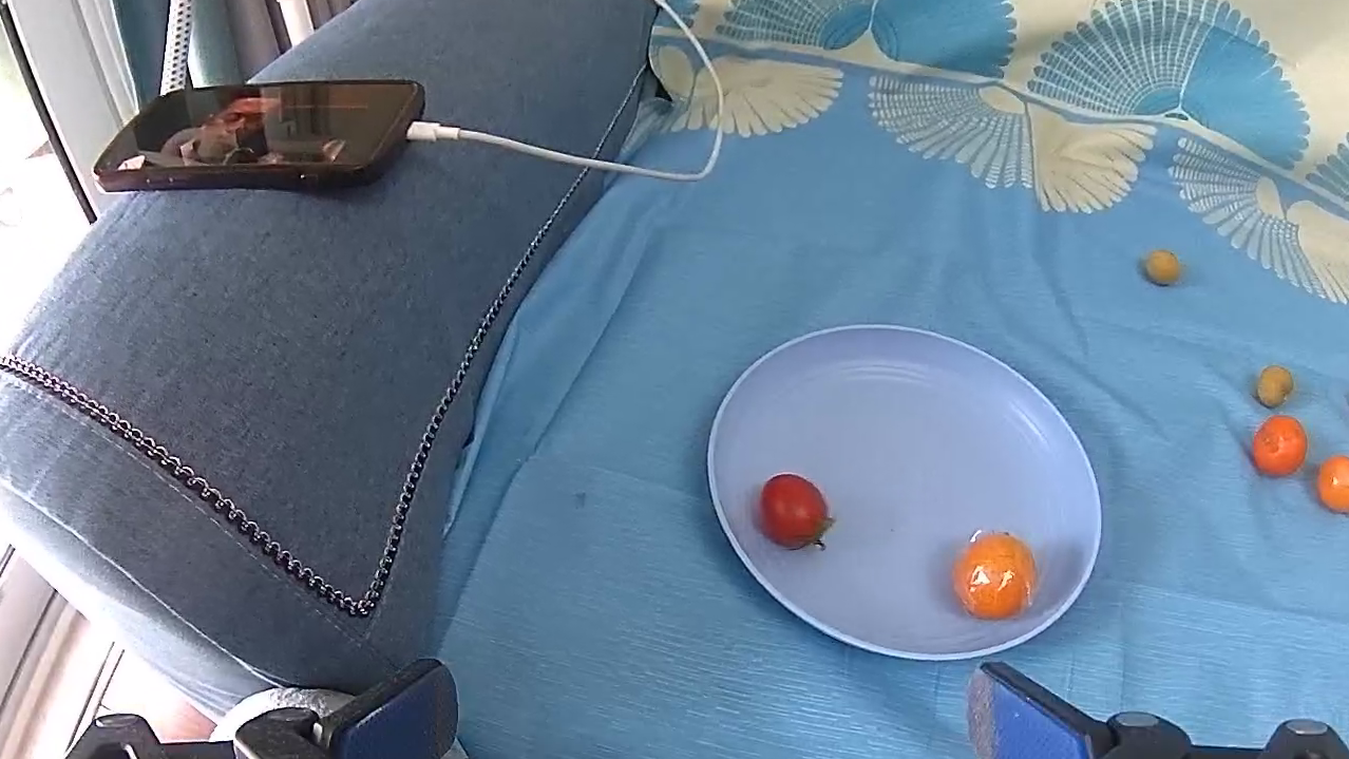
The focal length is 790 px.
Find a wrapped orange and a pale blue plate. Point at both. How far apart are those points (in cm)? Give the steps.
Wrapped orange: at (995, 576), depth ≈ 32.0 cm
Pale blue plate: at (909, 408), depth ≈ 40.8 cm
Difference across the image ≈ 8.2 cm
Depth difference = 40.8 − 32.0 = 8.8 cm
Straight-line distance = √(difference across the image² + depth difference²) = √(8.2² + 8.8²) = 12.0 cm
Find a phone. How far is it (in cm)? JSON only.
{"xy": [260, 135], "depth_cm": 28.0}
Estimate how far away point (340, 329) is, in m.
0.278
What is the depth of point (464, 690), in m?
0.317
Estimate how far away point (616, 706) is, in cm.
31.6
